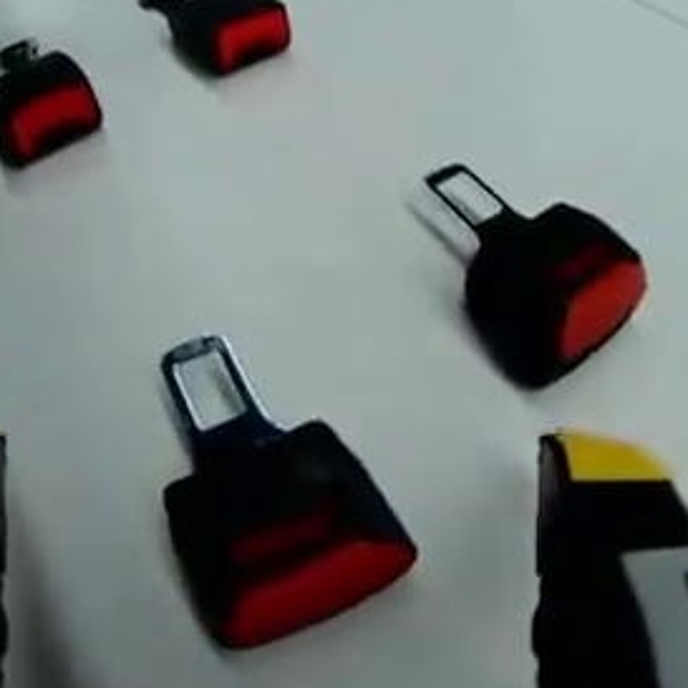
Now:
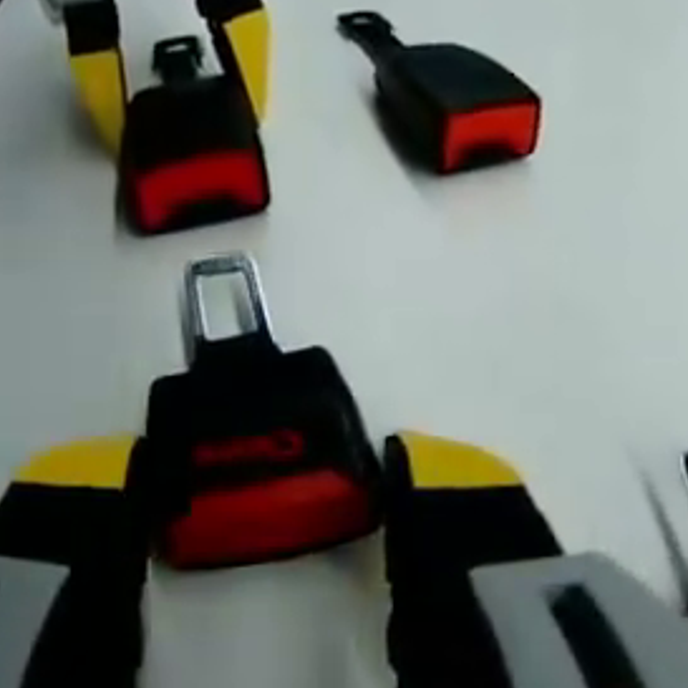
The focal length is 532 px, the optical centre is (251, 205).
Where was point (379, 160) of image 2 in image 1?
[178, 78]
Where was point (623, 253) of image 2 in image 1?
[373, 89]
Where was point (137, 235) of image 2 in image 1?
[17, 166]
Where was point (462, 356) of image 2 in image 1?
[255, 172]
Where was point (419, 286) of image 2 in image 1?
[218, 142]
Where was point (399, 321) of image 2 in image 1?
[207, 164]
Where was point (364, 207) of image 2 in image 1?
[172, 109]
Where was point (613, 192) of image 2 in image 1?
[363, 55]
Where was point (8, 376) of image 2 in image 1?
out of view
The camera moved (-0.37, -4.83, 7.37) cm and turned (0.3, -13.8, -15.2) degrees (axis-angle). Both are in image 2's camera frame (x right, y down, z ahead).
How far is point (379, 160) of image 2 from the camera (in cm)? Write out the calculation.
In image 1: (178, 78)
Lens distortion: small
Corrected for the turn = (178, 78) rotated by (-0.3, 13.8, 15.2) degrees = (341, 83)
Disparity in y = 83 - 160 = -77 px
Pixels from centre = 83 - 205 = -122 px
Depth = (focal length * move down - pixels from centre * move ahead) / disparity = (532 * (-4.83) - (-122) * 7.37) / (-77) = (-2569.56 - (-899.14)) / (-77) = -1670.42 / (-77) = 21.7 cm
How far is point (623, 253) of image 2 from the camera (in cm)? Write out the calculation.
In image 1: (373, 89)
Lens distortion: too large to triangulate
Estimated depth ~ 15.8 cm
